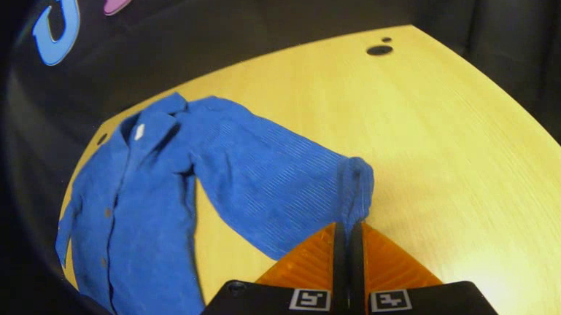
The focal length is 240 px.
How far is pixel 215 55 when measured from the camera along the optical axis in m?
0.532

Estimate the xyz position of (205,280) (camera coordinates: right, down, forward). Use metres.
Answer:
(-0.089, 0.147, 0.210)

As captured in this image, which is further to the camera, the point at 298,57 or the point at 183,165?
the point at 298,57

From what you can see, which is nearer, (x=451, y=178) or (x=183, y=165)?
(x=451, y=178)

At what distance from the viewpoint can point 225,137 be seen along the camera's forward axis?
335 millimetres

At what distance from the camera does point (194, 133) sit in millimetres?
374

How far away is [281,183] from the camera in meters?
0.246

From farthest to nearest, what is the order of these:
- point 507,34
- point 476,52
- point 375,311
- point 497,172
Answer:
point 476,52 → point 507,34 → point 497,172 → point 375,311

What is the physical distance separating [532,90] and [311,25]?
597 millimetres

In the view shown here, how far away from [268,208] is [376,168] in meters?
0.121

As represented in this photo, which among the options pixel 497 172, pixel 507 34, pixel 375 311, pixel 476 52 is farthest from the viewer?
pixel 476 52

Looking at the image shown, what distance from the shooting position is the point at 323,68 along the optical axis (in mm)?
397

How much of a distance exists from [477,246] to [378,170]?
0.440 feet

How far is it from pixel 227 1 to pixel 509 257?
0.648m

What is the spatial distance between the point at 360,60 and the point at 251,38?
276 mm

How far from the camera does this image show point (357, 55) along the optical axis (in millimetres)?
396

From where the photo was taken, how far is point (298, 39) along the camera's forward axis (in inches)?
19.50

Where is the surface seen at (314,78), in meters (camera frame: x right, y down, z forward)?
(0.054, -0.156, 0.384)

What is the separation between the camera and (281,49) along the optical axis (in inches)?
20.59

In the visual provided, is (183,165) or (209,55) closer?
(183,165)

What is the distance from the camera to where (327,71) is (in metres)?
0.386

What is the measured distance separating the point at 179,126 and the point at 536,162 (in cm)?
54.1

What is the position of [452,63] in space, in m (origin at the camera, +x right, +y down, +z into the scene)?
(0.289, -0.184, 0.291)
